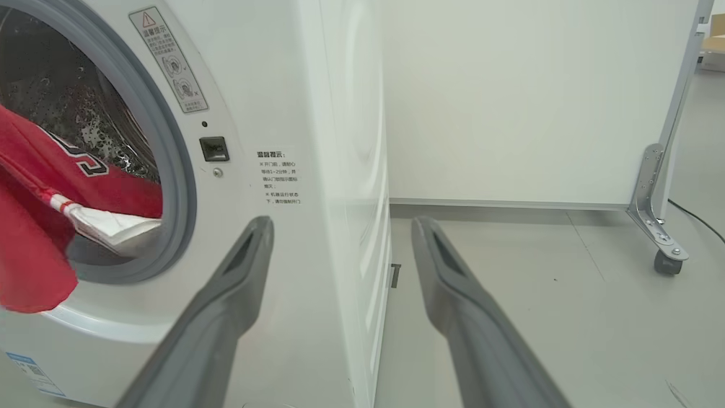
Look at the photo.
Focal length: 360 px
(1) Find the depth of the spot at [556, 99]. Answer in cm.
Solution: 79 centimetres.
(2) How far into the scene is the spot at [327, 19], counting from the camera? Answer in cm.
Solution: 26 centimetres.
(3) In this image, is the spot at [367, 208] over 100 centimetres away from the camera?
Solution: No.
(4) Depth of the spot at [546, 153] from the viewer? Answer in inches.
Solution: 34 inches.
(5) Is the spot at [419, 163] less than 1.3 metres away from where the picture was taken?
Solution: Yes.
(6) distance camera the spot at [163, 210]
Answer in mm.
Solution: 319 millimetres.
